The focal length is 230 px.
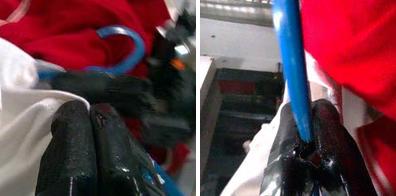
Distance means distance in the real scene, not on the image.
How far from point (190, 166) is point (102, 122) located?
8.15 inches

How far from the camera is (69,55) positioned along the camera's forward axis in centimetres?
22.8

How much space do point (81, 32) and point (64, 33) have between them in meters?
0.02

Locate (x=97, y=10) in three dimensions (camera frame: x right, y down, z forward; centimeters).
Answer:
(-0.1, -9.7, 25.1)

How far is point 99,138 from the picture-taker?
0.07m

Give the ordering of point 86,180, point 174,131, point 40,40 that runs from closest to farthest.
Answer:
point 86,180 < point 174,131 < point 40,40

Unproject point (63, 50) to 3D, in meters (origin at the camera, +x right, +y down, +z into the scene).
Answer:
(-0.035, -0.049, 0.229)

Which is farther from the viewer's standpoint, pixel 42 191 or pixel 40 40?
pixel 40 40

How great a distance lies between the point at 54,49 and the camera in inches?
8.85

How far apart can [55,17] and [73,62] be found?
74 mm

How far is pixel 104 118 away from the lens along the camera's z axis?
0.254 feet

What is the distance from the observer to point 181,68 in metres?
0.16

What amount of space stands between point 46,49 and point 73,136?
0.558ft

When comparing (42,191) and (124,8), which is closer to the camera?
(42,191)

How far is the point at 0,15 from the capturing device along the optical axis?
0.28 metres

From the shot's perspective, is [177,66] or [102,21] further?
[102,21]

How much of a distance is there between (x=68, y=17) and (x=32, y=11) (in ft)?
0.19

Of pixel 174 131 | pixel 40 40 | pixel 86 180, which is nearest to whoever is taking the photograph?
pixel 86 180

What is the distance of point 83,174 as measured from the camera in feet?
0.19

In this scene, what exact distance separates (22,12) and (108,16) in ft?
0.37

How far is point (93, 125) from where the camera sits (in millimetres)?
77

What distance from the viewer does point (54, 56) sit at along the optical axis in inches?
8.50

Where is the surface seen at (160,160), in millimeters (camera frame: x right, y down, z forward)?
(52, 53, 201)
